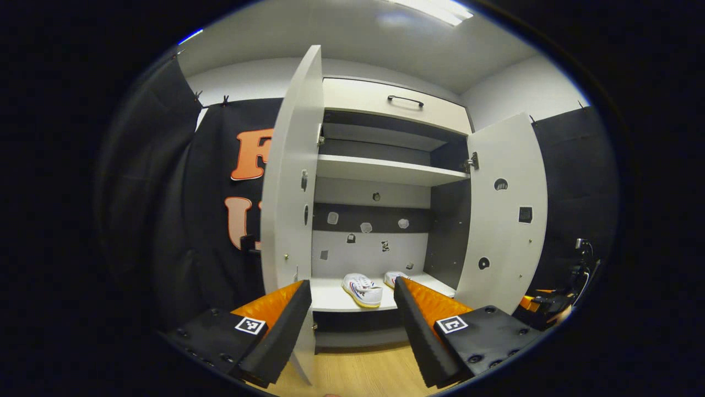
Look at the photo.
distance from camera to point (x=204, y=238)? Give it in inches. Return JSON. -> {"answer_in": 26.2}
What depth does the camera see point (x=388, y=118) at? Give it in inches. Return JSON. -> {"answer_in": 18.6}
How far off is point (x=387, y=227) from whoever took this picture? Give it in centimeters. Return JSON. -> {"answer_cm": 72.5}
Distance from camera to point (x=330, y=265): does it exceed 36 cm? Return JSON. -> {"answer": true}
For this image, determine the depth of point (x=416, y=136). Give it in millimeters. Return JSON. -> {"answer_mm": 584}
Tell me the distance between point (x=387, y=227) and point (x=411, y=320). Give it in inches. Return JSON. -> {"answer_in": 25.8}
